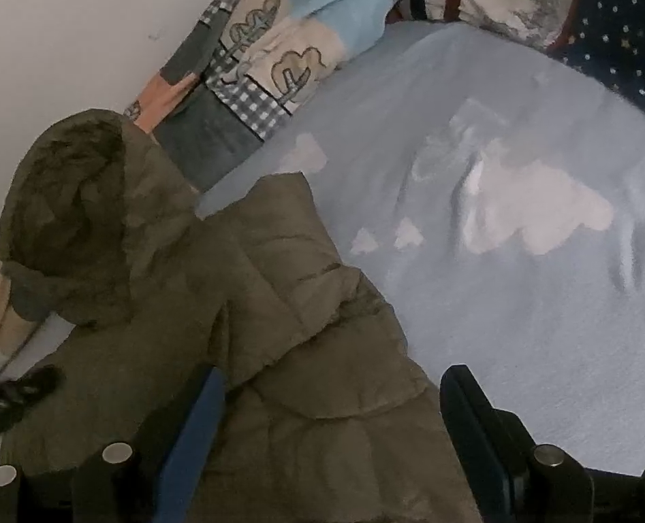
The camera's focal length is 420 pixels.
<question>Depth of the spot at pixel (610, 368) from the viewer? Use a full sentence.</question>
<answer>Looking through the camera, the spot at pixel (610, 368) is about 21.0 centimetres away.</answer>
<question>Along the viewing direction, how far away is the spot at pixel (150, 513)? Use a full sentence.</question>
<answer>Looking through the camera, the spot at pixel (150, 513) is about 6.2 centimetres away.</answer>
<question>Determine whether the spot at pixel (133, 197) is positioned farther from the camera than the spot at pixel (41, 351). Return a boolean.</question>
<answer>false</answer>
<question>Check whether the distance from the camera to the spot at pixel (189, 201) is below 40 centimetres. Return a boolean.</question>
<answer>false</answer>
<question>Give me the range from the camera to the spot at pixel (630, 153). Use a full sentence.</question>
<answer>The spot at pixel (630, 153) appears at a camera distance of 29.2 centimetres.</answer>
